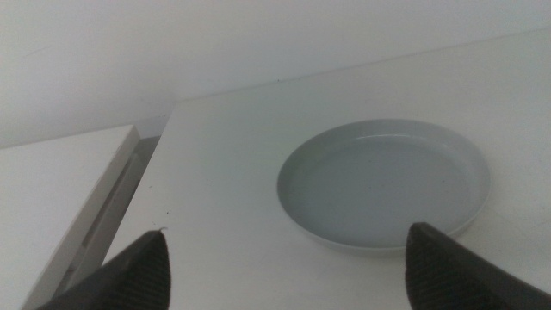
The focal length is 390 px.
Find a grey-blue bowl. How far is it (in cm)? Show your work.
Pixel: (385, 184)
Opposite edges: (277, 183), (489, 183)
Apparent size = 489 - 277 = 212 px
Actual size ≈ 18.5 cm
Distance = focal length * actual size / apparent size = 390 * 18.5 / 212 = 34.0 cm
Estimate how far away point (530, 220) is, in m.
0.300
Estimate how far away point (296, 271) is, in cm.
30.9
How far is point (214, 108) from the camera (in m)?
0.599
